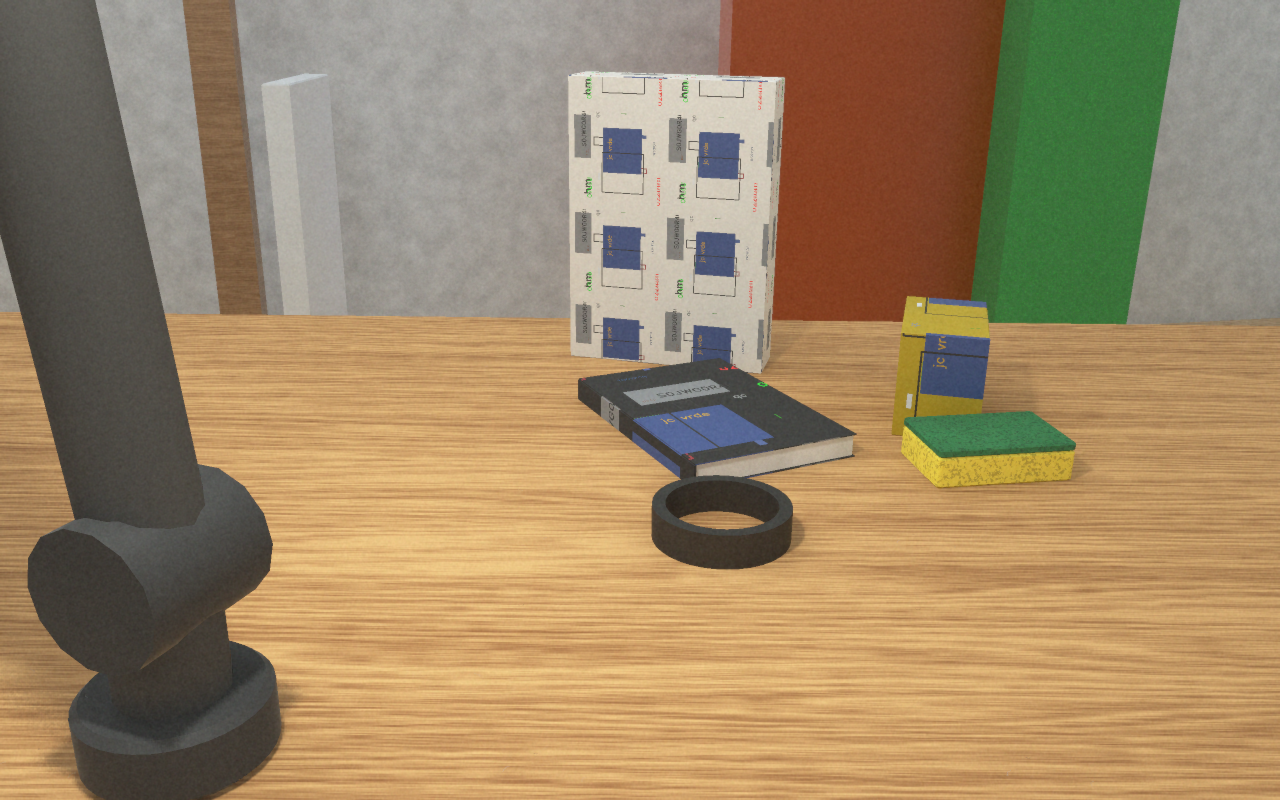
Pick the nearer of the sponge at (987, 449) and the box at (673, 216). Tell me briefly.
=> Going with the sponge.
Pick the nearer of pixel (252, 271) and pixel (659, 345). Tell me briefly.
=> Going with pixel (659, 345).
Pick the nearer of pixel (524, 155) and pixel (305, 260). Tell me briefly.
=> Going with pixel (305, 260).
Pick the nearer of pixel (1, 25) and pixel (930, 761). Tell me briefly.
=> Going with pixel (1, 25).
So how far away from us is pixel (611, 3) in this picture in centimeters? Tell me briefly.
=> Close to 334.6 centimeters.
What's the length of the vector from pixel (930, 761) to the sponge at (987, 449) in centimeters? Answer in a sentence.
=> It's about 34.2 centimeters.
